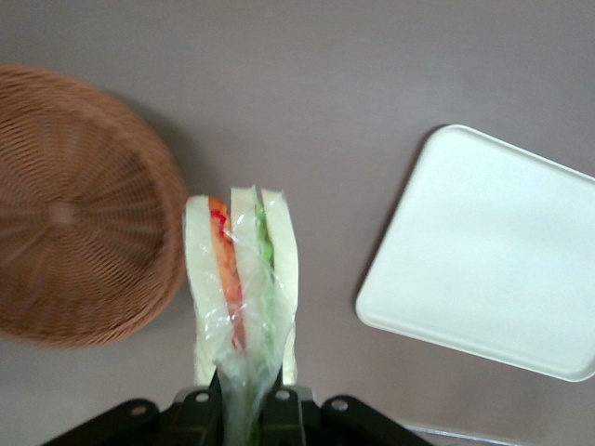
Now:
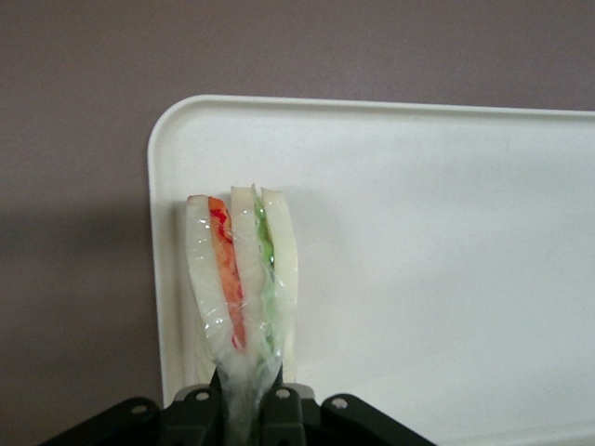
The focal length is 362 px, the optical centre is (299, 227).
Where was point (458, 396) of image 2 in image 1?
[504, 322]
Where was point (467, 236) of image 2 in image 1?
[549, 240]
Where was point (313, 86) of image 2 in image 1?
[511, 136]
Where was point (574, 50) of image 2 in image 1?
out of view
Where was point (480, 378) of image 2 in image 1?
[519, 318]
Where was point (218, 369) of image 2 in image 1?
on the gripper
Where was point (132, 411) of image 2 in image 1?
on the gripper
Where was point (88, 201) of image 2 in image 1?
[384, 154]
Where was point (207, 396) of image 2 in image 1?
on the gripper
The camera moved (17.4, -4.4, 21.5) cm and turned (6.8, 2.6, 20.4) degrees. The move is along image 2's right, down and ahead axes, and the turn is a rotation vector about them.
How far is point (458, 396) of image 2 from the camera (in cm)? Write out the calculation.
Match in image 1: (504, 322)
Lens distortion: small
With the camera's turn undone = (504, 322) rotated by (-6.8, -2.6, -20.4) degrees = (516, 289)
Disparity in y = 289 - 396 = -107 px
Pixels from centre = 289 - 227 = 62 px
Depth = (focal length * move down - pixels from centre * move ahead) / disparity = (362 * (-4.4) - 62 * 21.5) / (-107) = (-1592.8 - 1333) / (-107) = -2925.8 / (-107) = 27.3 cm
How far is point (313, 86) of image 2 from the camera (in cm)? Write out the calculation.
Match in image 1: (511, 136)
Lens distortion: small
With the camera's turn undone = (511, 136) rotated by (-6.8, -2.6, -20.4) degrees = (449, 120)
Disparity in x = 449 - 313 = 136 px
Pixels from centre = 449 - 299 = 150 px
Depth = (focal length * move right - pixels from centre * move ahead) / disparity = (362 * 17.4 - 150 * 21.5) / 136 = (6298.8 - 3225) / 136 = 3073.8 / 136 = 22.6 cm
